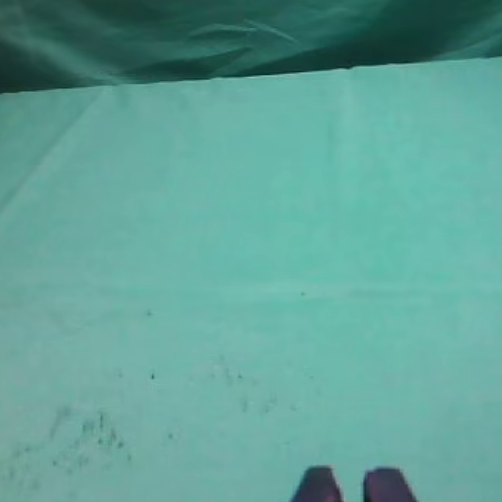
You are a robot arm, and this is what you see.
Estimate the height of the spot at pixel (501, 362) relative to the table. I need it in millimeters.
0 mm.
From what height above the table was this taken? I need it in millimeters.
237 mm.
